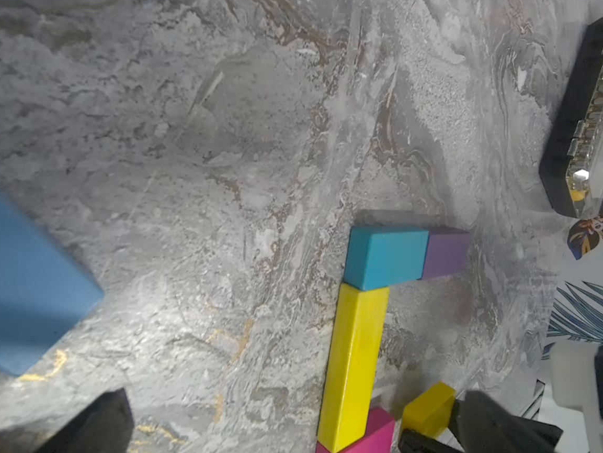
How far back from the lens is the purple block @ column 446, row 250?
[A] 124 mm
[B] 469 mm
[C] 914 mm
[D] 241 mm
D

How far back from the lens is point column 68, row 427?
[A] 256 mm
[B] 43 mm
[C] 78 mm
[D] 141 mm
C

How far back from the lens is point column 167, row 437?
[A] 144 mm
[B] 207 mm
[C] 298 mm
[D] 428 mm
A

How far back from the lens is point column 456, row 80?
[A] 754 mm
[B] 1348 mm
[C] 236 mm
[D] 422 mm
C

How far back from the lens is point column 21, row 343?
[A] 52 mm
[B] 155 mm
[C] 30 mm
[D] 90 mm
D

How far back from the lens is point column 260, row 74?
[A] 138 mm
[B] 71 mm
A

